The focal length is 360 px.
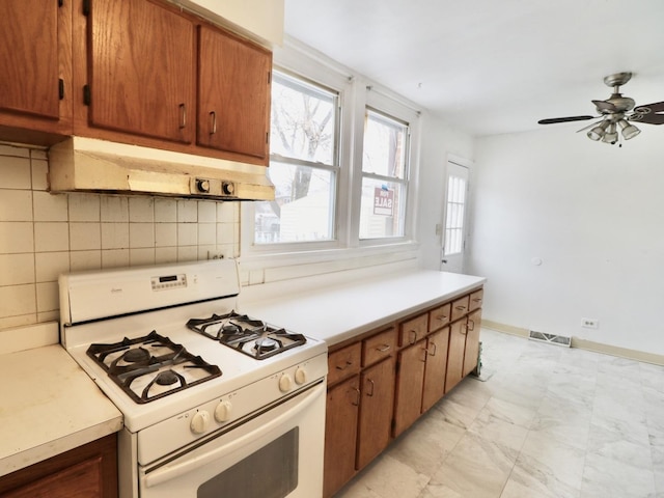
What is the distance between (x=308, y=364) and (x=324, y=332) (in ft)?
0.72

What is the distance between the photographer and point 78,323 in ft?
4.06

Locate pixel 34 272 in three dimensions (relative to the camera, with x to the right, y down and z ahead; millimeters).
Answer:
(-1036, 81, 1243)

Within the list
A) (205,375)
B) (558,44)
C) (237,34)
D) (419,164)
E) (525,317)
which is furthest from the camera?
(525,317)

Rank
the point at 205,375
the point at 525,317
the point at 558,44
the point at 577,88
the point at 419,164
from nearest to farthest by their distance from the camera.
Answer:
1. the point at 205,375
2. the point at 558,44
3. the point at 577,88
4. the point at 419,164
5. the point at 525,317

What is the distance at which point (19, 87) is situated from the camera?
0.93 metres

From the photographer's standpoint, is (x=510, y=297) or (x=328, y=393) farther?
(x=510, y=297)

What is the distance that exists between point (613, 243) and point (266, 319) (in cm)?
379

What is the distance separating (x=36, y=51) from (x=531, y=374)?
152 inches

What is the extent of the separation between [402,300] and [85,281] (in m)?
1.58

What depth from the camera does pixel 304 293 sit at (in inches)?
88.4

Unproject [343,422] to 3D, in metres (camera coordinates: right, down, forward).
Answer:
(0.06, 0.81, 1.66)

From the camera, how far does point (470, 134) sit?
4.35 metres

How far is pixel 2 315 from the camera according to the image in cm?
119

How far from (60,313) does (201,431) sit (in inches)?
28.6

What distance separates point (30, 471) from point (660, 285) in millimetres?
4667

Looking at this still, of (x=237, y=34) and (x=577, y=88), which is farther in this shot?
(x=577, y=88)

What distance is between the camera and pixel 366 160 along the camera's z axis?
114 inches

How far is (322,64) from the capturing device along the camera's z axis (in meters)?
2.30

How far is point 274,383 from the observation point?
1183 millimetres

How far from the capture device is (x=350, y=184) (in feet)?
8.56

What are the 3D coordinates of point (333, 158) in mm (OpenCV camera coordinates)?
(11, -644, 2531)
